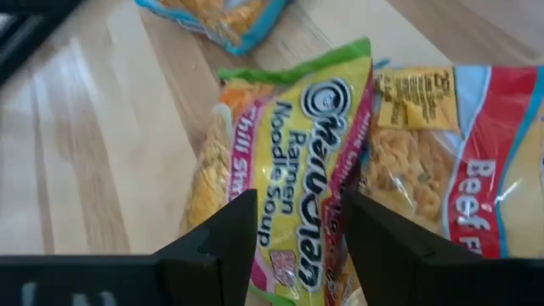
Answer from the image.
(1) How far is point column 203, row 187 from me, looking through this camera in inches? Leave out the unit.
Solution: 6.0
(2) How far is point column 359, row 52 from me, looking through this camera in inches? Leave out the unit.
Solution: 5.4
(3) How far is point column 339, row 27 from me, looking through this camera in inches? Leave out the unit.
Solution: 7.5
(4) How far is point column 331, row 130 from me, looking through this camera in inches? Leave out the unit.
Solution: 4.9
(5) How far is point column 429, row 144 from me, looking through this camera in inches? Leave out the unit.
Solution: 4.3
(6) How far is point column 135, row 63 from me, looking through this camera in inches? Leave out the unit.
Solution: 11.1
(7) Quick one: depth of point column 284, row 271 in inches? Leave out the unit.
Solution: 4.8
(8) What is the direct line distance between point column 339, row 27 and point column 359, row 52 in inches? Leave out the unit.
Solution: 2.5
